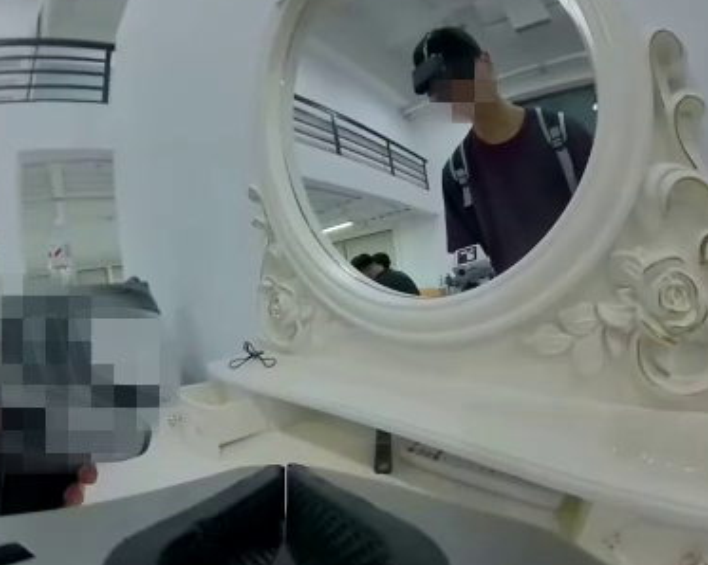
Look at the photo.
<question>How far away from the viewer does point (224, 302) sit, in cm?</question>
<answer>72.1 cm</answer>
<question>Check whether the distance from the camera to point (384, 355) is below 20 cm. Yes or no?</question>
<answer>no</answer>
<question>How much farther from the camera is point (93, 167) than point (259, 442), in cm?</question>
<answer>157.4 cm</answer>
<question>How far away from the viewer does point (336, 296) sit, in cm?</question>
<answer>40.9 cm</answer>
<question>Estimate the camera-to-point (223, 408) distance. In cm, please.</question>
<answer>33.7 cm</answer>
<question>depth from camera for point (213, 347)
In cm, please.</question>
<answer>81.5 cm</answer>
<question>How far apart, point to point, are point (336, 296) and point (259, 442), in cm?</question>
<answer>24.3 cm</answer>
